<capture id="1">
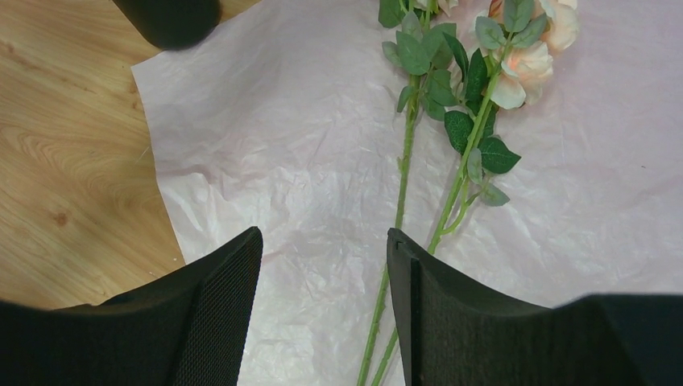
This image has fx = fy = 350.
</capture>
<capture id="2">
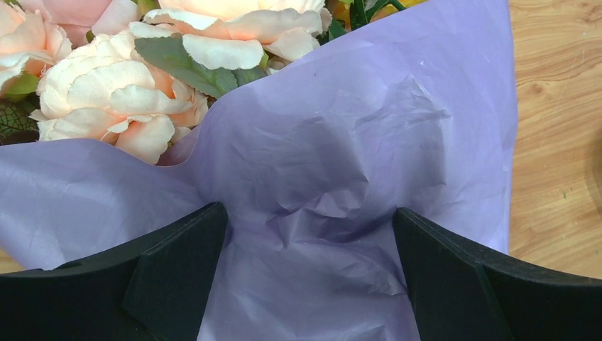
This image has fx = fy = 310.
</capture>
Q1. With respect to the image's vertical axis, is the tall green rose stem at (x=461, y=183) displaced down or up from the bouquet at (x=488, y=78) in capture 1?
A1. down

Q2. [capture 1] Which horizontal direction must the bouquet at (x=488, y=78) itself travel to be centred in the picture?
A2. left

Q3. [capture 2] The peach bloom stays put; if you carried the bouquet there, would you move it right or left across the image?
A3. left

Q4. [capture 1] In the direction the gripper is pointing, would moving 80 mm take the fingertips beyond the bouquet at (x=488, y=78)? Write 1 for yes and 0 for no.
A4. 0

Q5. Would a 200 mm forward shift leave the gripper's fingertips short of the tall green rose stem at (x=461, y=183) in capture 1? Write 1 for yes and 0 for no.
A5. 0

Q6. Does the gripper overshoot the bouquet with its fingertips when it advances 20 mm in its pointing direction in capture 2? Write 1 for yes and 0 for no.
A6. 1

